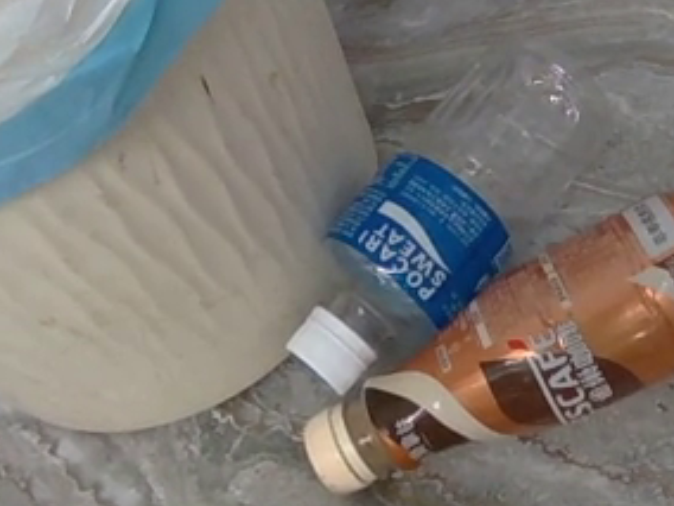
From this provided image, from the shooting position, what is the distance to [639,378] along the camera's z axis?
0.313 meters

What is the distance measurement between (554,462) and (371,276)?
0.318 feet

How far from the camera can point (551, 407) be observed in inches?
12.48

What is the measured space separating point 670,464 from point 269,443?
0.159m

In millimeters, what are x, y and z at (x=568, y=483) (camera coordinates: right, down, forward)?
(85, 84, 339)

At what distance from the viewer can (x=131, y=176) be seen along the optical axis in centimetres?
27.1

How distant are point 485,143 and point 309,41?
86 mm

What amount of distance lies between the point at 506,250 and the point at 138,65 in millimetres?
175

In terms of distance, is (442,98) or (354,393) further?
(442,98)

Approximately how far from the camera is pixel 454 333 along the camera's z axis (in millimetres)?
334

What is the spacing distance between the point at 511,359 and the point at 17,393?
192 mm

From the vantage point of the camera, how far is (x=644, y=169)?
39.5 centimetres

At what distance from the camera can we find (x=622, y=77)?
423 mm

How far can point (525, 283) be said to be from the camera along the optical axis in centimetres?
32.3

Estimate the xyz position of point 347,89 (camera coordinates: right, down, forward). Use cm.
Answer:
(0.5, -6.8, 38.3)

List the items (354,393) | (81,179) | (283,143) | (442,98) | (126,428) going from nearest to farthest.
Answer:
(81,179) → (283,143) → (354,393) → (126,428) → (442,98)

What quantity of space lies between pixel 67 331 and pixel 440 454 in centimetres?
14.6

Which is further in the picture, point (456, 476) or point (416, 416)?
point (456, 476)

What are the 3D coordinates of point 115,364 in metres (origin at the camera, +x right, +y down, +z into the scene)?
(-0.081, 0.041, 0.351)

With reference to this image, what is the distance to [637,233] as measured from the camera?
0.310m

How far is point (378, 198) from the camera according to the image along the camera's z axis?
35.3cm

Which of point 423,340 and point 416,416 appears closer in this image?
point 416,416

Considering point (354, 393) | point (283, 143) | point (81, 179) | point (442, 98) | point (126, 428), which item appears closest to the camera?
point (81, 179)
